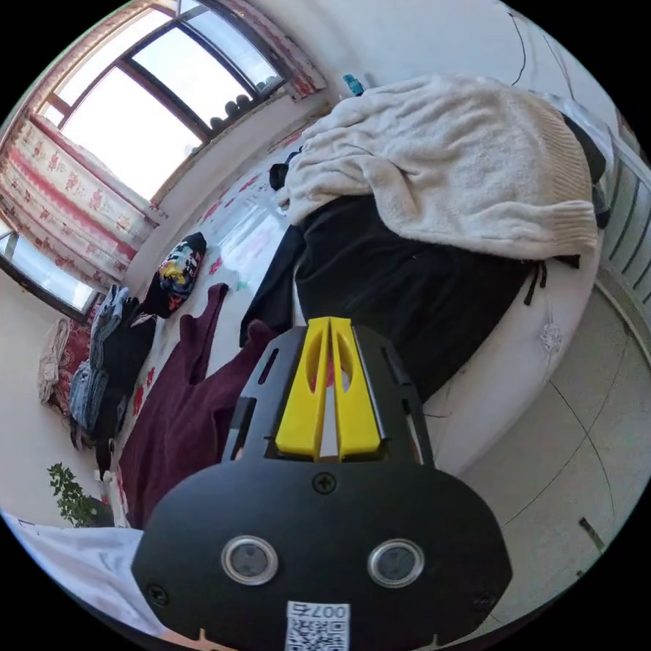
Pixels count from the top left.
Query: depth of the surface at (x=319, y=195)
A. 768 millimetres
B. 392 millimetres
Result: B.
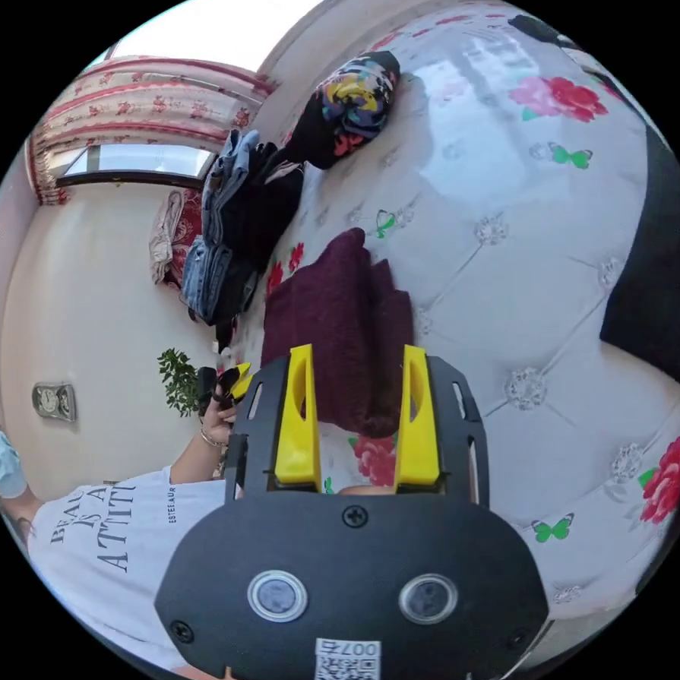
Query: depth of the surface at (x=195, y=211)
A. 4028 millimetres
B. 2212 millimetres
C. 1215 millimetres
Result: C.
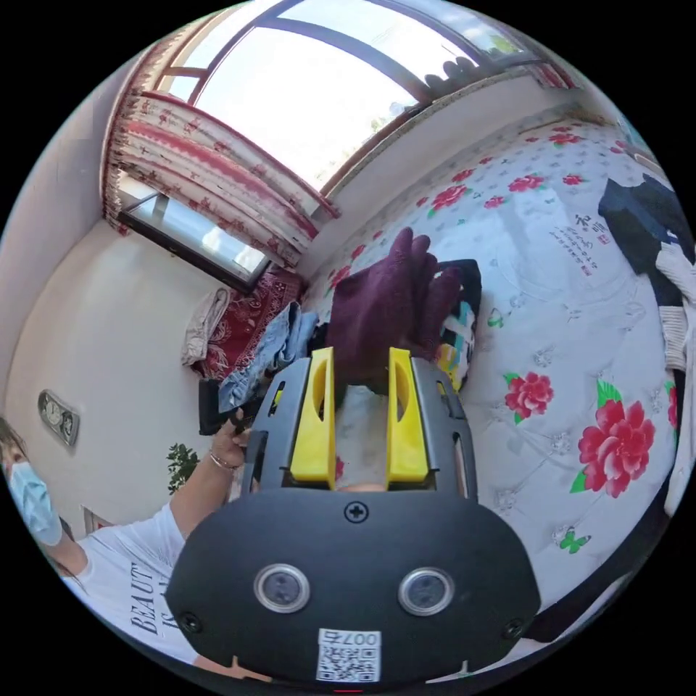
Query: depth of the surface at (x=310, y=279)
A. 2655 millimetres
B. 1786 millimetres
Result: B.
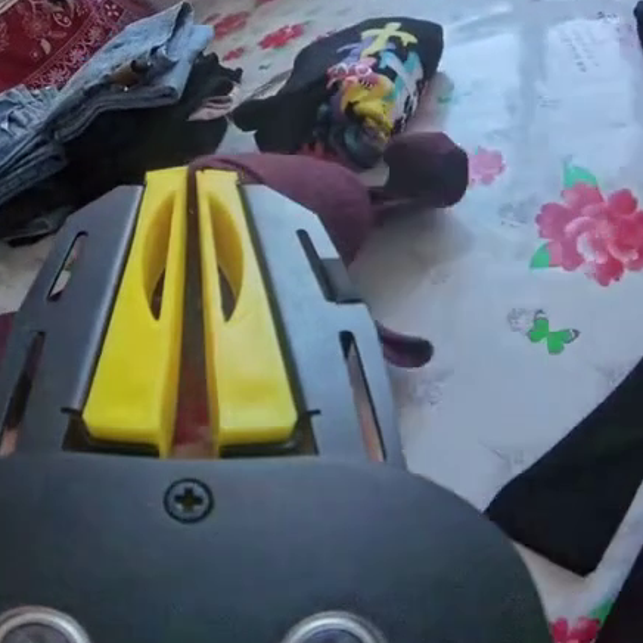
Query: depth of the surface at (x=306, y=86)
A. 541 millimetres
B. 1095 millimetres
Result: A.
